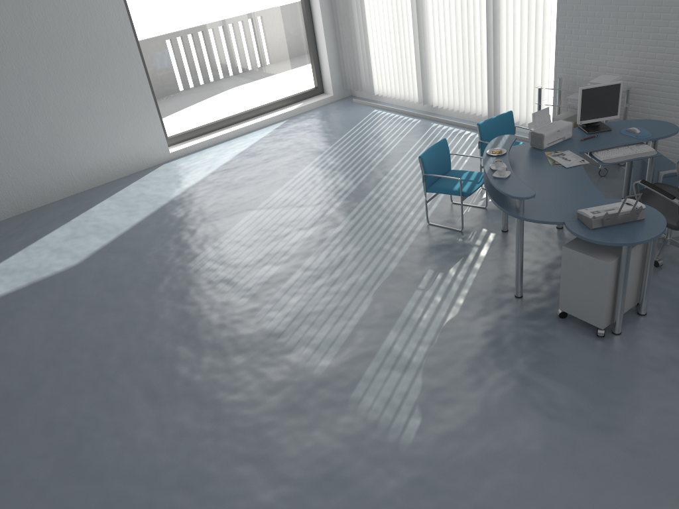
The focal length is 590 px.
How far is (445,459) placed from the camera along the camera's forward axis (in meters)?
3.38

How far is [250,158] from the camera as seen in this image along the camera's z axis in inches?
322

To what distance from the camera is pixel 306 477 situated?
3408 millimetres

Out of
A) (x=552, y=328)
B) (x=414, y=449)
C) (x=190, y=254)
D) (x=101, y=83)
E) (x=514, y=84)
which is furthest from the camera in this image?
(x=101, y=83)

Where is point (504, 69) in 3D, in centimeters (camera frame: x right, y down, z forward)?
(203, -228, 726)

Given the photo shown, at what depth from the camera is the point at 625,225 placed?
12.6 feet

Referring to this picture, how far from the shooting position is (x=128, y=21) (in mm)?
7635

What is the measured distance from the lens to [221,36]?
28.8 feet

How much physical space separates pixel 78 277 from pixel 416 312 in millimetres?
3477

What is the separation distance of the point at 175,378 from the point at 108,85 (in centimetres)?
498

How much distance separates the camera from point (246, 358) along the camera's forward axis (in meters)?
4.42

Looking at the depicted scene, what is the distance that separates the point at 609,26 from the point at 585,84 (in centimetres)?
59

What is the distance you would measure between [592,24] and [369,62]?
388cm

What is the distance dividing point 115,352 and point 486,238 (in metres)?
3.36

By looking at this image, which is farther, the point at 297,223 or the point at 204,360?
the point at 297,223

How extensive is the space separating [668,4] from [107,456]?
5.96 meters

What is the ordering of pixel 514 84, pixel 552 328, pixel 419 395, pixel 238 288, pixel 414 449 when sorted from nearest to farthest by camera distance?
pixel 414 449
pixel 419 395
pixel 552 328
pixel 238 288
pixel 514 84

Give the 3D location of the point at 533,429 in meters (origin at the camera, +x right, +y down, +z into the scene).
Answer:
(1.15, 1.03, 3.47)

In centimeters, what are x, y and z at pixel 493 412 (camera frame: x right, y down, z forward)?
(95, 98, 363)

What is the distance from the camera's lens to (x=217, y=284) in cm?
540

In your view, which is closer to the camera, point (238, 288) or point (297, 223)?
point (238, 288)

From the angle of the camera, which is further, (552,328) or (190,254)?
(190,254)

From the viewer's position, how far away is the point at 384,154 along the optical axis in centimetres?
758
